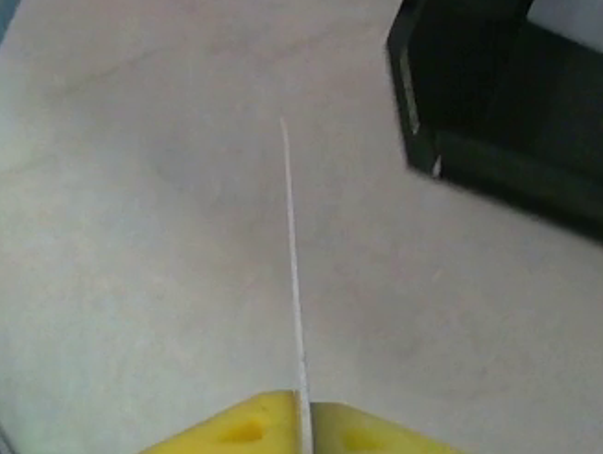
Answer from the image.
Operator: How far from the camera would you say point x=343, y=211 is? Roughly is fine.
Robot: Looks like 14 in.
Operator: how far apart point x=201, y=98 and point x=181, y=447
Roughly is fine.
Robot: Approximately 14 in.
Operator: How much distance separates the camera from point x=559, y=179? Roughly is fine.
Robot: I'd say 10 in.
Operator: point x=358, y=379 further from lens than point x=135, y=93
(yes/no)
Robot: no
